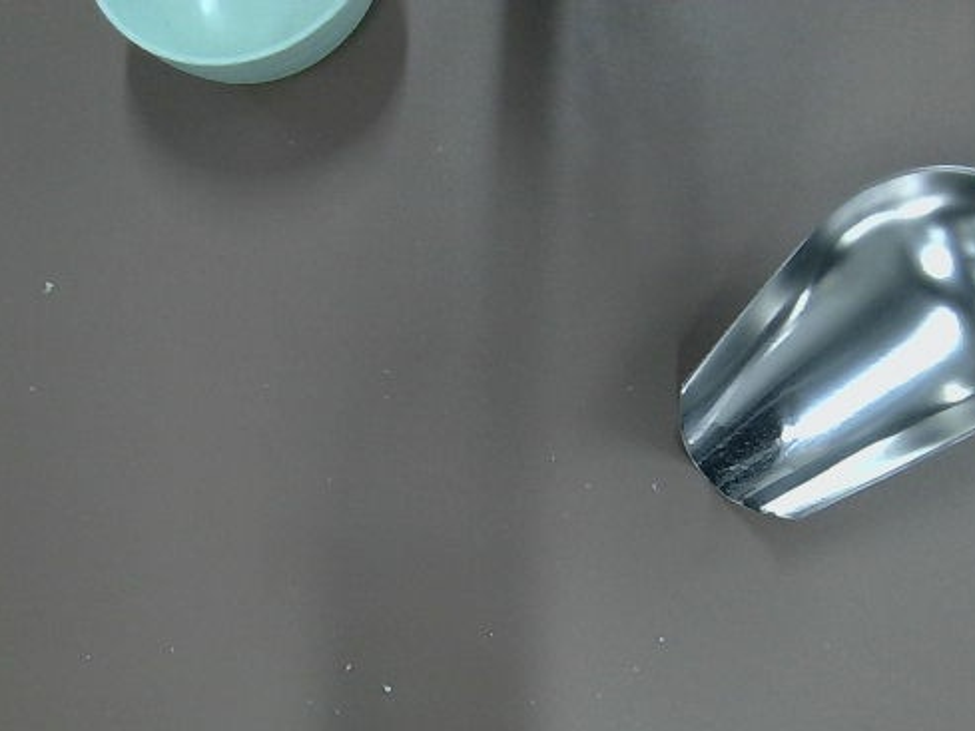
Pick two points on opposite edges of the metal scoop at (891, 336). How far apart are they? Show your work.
Physical size ≈ 9.5 cm
Endpoints: (829, 218), (948, 444)
Size in pixels = √((948 − 829)² + (444 − 218)²) = 255 px
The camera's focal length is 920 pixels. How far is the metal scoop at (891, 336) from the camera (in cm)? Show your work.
Distance = focal length × physical size / size in pixels = 920 × 9.5 / 255 = 34.3 cm
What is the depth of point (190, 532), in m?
0.420
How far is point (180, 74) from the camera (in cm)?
43.4
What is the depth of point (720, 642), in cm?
37.9
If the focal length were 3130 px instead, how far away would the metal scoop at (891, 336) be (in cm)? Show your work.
Distance = focal length × physical size / size in pixels = 3130 × 9.5 / 255 = 116.6 cm
